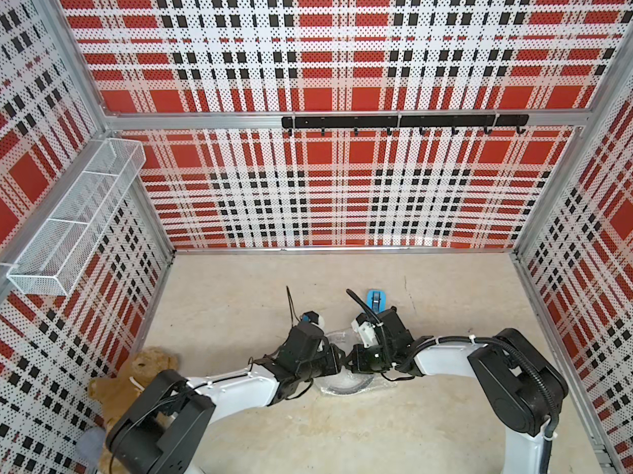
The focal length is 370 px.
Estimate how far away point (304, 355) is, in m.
0.72
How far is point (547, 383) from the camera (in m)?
0.53
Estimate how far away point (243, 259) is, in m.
1.24
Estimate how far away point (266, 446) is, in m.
0.84
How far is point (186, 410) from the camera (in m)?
0.46
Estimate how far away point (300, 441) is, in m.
0.86
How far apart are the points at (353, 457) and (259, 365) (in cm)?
34.1
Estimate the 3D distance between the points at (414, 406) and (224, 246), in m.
0.81
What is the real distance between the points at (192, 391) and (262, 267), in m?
0.71
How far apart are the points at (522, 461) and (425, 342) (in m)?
0.25
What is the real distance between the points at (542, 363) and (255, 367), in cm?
45.6
